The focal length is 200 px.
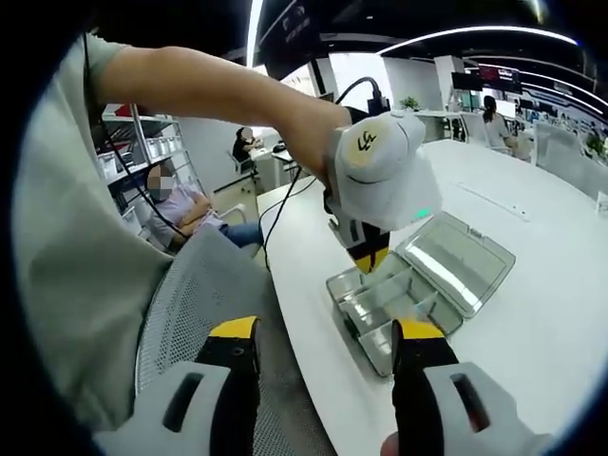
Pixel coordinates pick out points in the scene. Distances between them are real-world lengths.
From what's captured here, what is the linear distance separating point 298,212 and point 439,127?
14.378 feet

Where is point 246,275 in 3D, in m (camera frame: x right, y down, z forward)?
(-0.130, 0.078, 0.337)

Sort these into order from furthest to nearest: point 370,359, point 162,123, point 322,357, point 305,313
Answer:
1. point 162,123
2. point 305,313
3. point 322,357
4. point 370,359

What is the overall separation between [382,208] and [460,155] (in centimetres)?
95.8

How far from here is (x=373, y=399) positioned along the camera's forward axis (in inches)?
6.40

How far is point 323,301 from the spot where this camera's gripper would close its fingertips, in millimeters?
189

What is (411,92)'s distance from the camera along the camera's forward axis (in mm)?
3876

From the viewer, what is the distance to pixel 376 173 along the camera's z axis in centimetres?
9.0

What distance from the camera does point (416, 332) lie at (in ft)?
0.27

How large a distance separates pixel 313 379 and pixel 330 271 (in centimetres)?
19.7

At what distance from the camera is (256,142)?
3123mm

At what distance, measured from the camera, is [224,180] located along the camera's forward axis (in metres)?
3.86

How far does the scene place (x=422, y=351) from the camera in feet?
0.22

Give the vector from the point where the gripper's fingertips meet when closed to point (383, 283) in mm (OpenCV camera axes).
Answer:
(71, 12, 115)

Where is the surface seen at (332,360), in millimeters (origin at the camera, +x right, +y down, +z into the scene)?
(17, 167, 221)

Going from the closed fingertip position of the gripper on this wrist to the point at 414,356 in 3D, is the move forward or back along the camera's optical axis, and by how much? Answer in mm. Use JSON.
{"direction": "back", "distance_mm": 62}

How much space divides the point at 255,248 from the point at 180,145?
9.544ft

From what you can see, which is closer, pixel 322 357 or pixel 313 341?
pixel 322 357

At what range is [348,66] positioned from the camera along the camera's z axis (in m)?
3.35

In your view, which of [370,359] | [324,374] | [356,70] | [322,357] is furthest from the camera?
[356,70]

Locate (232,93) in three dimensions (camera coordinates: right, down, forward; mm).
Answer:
(-78, -123, 135)

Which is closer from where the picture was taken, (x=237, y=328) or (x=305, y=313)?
(x=237, y=328)

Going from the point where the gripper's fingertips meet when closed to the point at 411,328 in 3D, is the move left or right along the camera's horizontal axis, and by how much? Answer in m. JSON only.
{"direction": "right", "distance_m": 0.037}

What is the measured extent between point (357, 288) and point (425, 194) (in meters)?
0.23

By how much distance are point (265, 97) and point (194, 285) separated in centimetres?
24.2

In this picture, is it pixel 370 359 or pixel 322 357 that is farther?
pixel 322 357

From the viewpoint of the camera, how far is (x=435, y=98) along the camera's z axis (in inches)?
158.21
